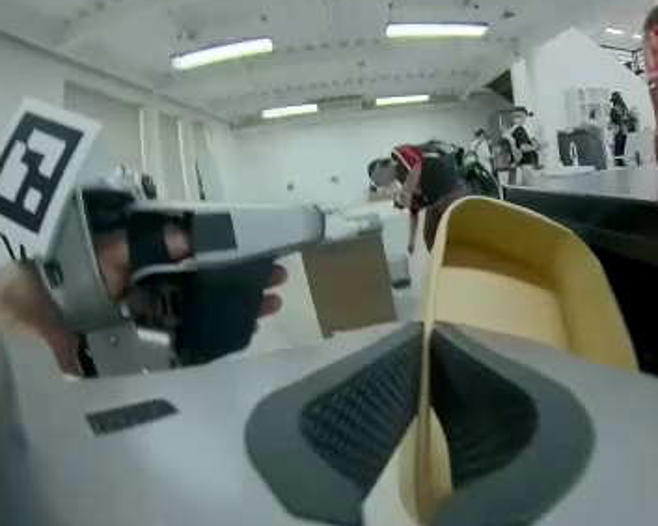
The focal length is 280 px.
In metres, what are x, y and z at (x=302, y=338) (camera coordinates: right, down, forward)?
(-0.199, 0.550, 2.190)

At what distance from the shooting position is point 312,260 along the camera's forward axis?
1.58 meters

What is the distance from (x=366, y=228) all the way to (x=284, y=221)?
140.5 centimetres

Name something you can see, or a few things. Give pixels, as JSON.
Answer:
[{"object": "pale yellow container", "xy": [519, 276]}]

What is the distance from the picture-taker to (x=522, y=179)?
271.1cm

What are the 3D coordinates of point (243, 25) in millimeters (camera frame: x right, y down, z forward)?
(-1110, -2371, 2405)

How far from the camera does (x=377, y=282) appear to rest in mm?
1577

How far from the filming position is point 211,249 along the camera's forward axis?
14.5 centimetres

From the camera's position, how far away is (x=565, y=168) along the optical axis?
243.7 cm

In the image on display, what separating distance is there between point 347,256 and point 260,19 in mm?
2681

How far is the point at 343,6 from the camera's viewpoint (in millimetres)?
2125

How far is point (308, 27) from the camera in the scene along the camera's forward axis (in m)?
2.53

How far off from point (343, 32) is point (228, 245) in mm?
3688

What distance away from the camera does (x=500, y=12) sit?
6.321 feet

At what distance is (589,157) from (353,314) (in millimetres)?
3161
